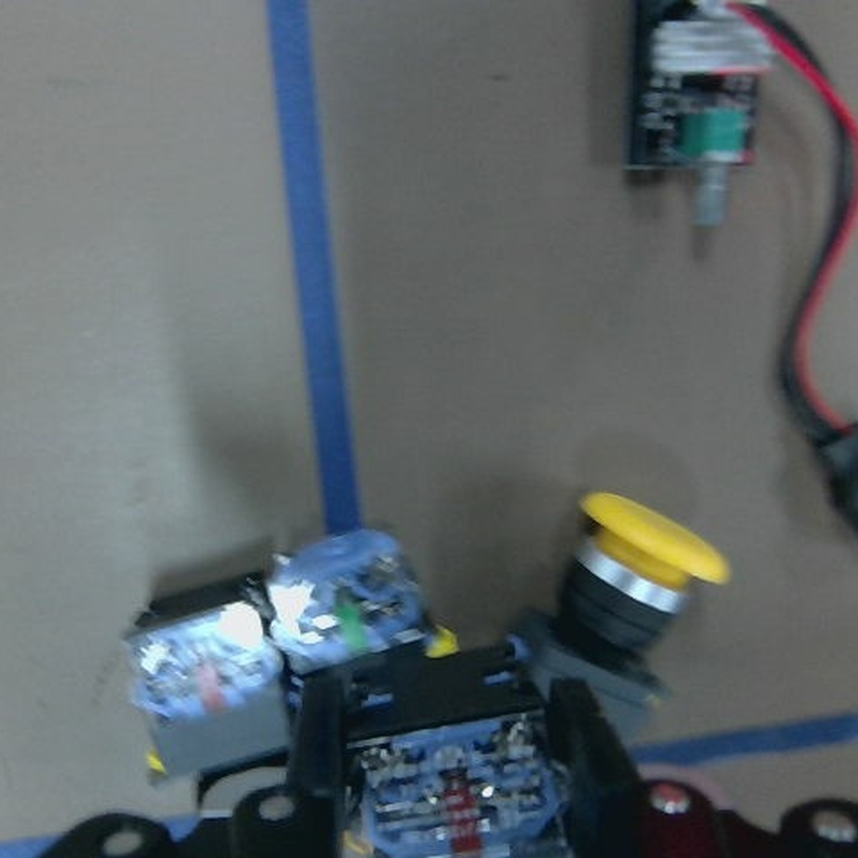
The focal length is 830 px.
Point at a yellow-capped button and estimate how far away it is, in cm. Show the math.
Pixel: (635, 535)
Edges: (585, 512), (724, 582)
Apparent size = √((724 - 585)² + (582 - 512)²) = 156 px
Real size ≈ 3.7 cm
Depth = focal length · real size / apparent size = 830 · 3.7 / 156 = 19.7 cm
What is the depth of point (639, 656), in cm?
21.4
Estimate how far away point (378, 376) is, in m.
0.220
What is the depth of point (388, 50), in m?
0.207
